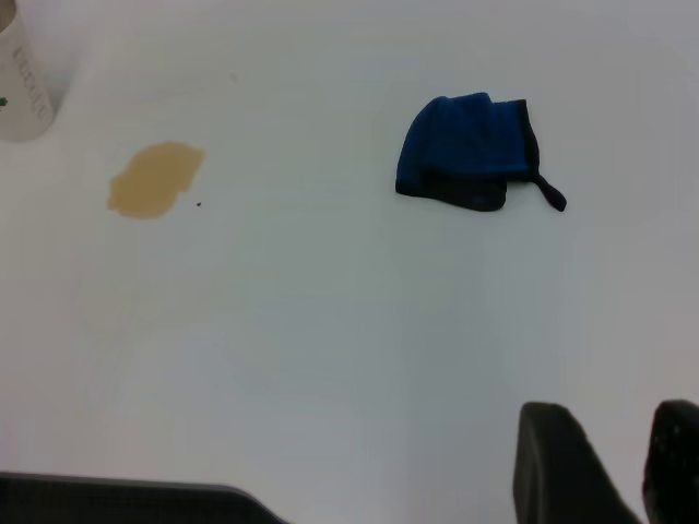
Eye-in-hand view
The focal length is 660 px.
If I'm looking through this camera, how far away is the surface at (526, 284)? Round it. The depth is 55 centimetres.
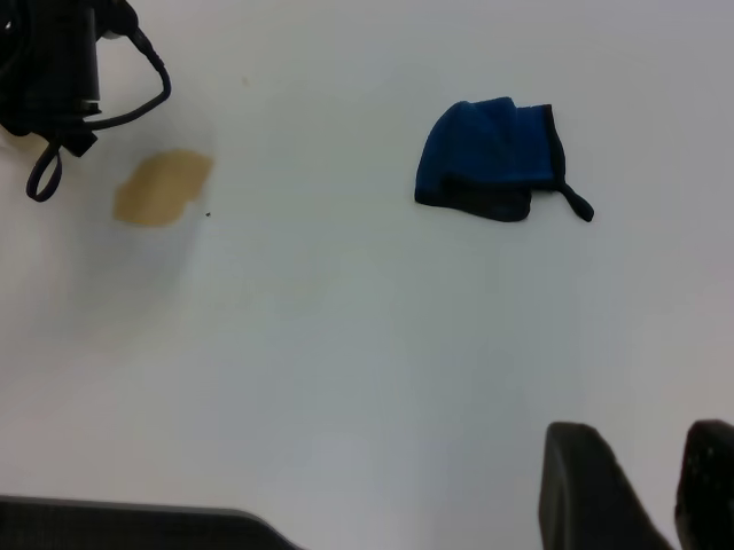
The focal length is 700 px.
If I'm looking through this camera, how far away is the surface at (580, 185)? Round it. The depth is 61 centimetres.
